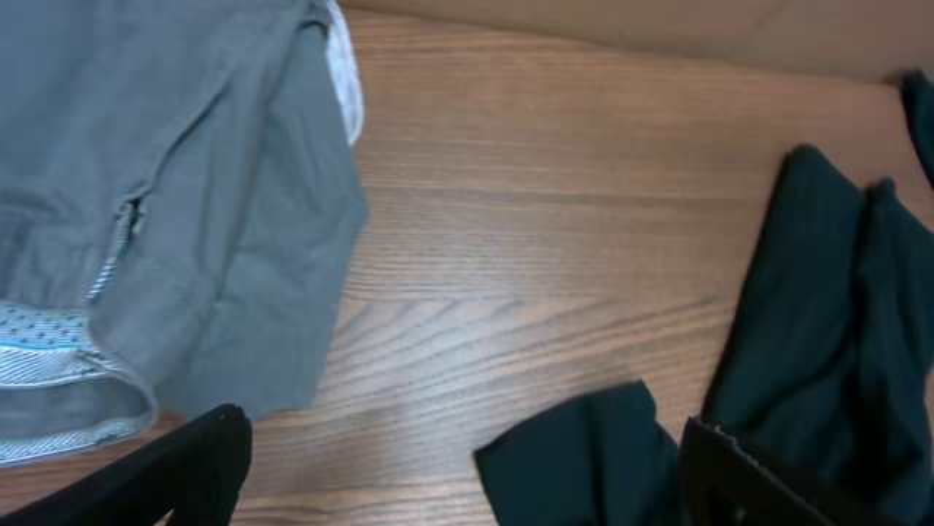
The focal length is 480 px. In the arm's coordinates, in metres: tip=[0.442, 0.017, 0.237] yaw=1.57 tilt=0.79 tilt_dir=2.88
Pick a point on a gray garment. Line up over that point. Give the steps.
Gray garment: pixel (183, 206)
Going straight down, the gripper lands at: (373, 416)
Gap right in the image ≈ -0.100 m
Gap up in the image ≈ 0.091 m
Image right, in the arm's axes = (cos(yaw), sin(yaw)) = (cos(1.57), sin(1.57)) = (0.001, 1.000)
Image up, in the arm's axes = (-sin(yaw), cos(yaw)) = (-1.000, 0.001)
Move = gap right · image right + gap up · image up = -0.100 · (0.001, 1.000) + 0.091 · (-1.000, 0.001) = (-0.091, -0.100) m
New position = tip + move = (0.442, 0.017) + (-0.091, -0.100) = (0.351, -0.083) m
Distance to move = √((-0.091)² + (-0.100)²) = 0.135 m
Lined up to begin with (within 0.02 m)? 0.135 ≥ 0.02, so no
